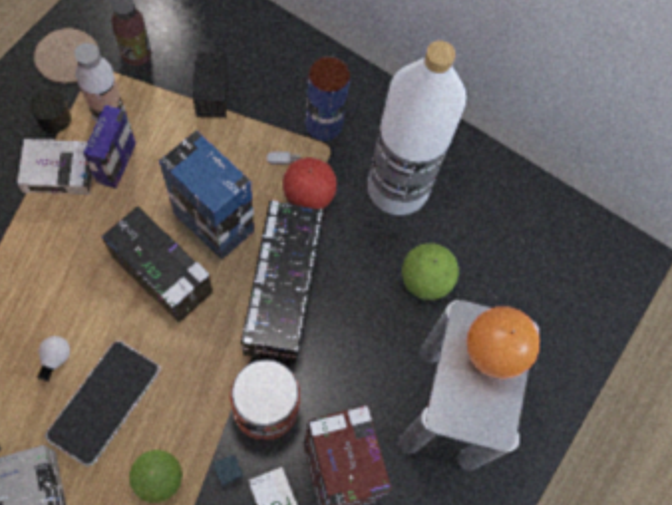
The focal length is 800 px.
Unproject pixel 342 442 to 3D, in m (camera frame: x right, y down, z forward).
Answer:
(0.007, 0.197, 0.819)

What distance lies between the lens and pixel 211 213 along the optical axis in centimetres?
94.1

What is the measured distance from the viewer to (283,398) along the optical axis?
914 millimetres

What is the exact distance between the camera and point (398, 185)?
1040 millimetres

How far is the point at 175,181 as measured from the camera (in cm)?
96.1

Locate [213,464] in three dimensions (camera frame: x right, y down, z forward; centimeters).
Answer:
(-14.7, 25.4, 94.8)

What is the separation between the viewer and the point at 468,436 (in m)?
0.833

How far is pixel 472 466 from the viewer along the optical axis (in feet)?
3.147

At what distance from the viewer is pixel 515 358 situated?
31.62 inches

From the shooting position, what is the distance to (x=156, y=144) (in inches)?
44.54

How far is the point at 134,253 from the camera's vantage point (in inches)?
39.09
